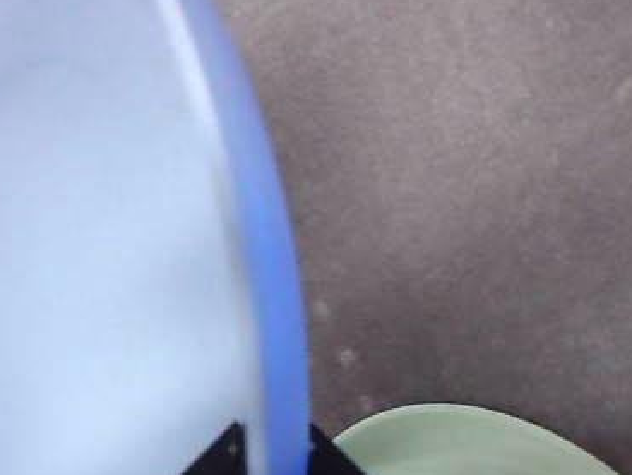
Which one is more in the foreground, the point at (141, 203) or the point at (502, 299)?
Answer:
the point at (141, 203)
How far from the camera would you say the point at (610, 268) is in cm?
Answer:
28.2 centimeters
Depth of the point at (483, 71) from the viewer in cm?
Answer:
31.3 centimeters
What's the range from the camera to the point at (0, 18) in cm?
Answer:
16.9 centimeters
